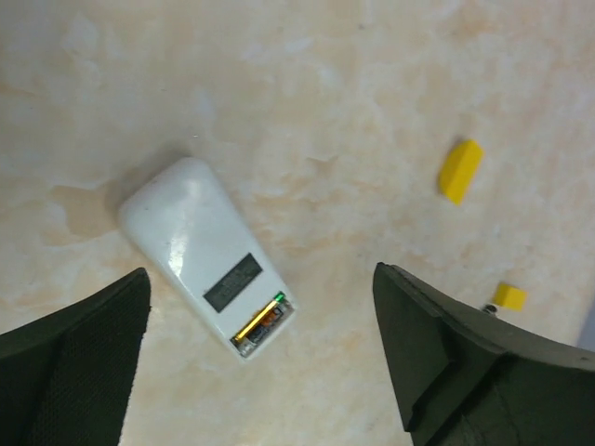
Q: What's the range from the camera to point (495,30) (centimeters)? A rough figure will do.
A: approximately 35 centimeters
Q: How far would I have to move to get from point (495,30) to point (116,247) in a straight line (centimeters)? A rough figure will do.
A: approximately 35 centimeters
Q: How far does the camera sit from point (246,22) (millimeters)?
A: approximately 217 millimeters
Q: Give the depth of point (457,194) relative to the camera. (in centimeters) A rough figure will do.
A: approximately 35 centimeters
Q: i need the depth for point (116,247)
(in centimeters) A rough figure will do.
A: approximately 20 centimeters
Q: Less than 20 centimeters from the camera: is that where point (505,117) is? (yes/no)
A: no
